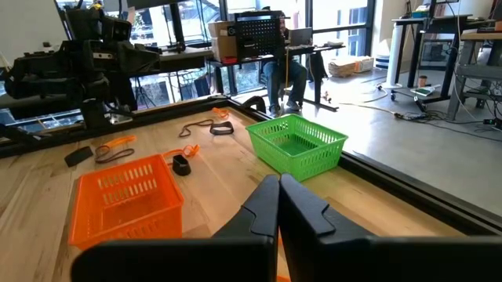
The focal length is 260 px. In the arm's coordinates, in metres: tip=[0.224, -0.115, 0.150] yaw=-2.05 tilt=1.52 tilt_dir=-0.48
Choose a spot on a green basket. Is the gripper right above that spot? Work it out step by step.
Green basket: pixel (296, 145)
Spot straight below the gripper: below the picture
Gap right in the picture ≈ 0.059 m
Gap up in the picture ≈ 0.363 m
Picture right, in the arm's axes = (cos(yaw), sin(yaw)) = (cos(-2.05), sin(-2.05)) = (-0.461, -0.887)
Picture up, in the arm's axes = (-sin(yaw), cos(yaw)) = (0.887, -0.461)
Move = gap right × picture right + gap up × picture up = 0.059 × (-0.461, -0.887) + 0.363 × (0.887, -0.461) = (0.295, -0.220) m
Goal = tip + move = (0.224, -0.115) + (0.295, -0.220) = (0.519, -0.335) m
Distance to move = √(0.295² + (-0.220)²) = 0.368 m
Lined up (within 0.02 m)? 0.368 ≥ 0.02, so no
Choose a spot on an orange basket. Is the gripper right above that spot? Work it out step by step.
Orange basket: pixel (129, 200)
Spot straight below the gripper: below the picture
Gap right in the picture ≈ -0.211 m
Gap up in the picture ≈ 0.223 m
Picture right, in the arm's axes = (cos(yaw), sin(yaw)) = (cos(-2.05), sin(-2.05)) = (-0.461, -0.887)
Picture up, in the arm's axes = (-sin(yaw), cos(yaw)) = (0.887, -0.461)
Move = gap right × picture right + gap up × picture up = -0.211 × (-0.461, -0.887) + 0.223 × (0.887, -0.461) = (0.295, 0.084) m
Goal = tip + move = (0.224, -0.115) + (0.295, 0.084) = (0.519, -0.031) m
Distance to move = √(0.295² + 0.084²) = 0.307 m
Lined up (within 0.02 m)? 0.307 ≥ 0.02, so no
